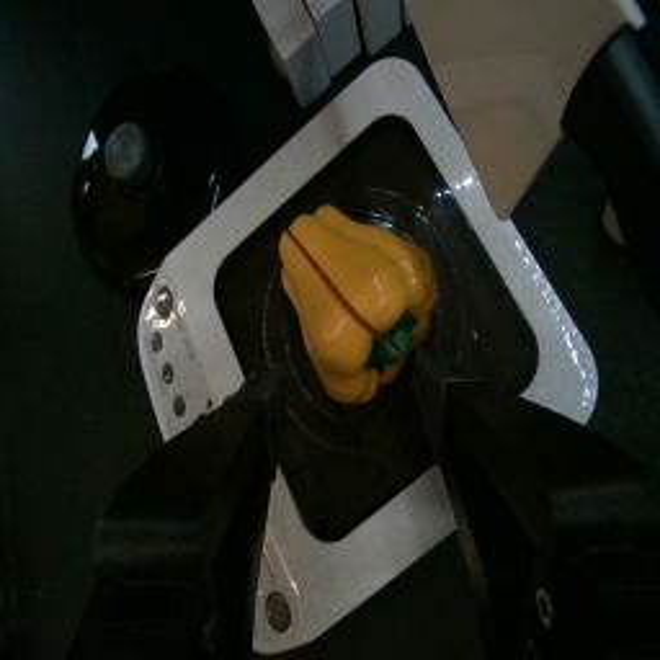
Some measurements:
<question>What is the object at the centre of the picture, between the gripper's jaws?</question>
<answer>A toy yellow bell pepper</answer>
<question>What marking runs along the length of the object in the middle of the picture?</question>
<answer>A dark, straight seam runs along it, as if it were split into two parts.</answer>
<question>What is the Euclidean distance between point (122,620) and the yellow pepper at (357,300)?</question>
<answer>108 millimeters</answer>
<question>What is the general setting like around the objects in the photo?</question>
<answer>The objects sit on a dark surface in dim lighting.</answer>
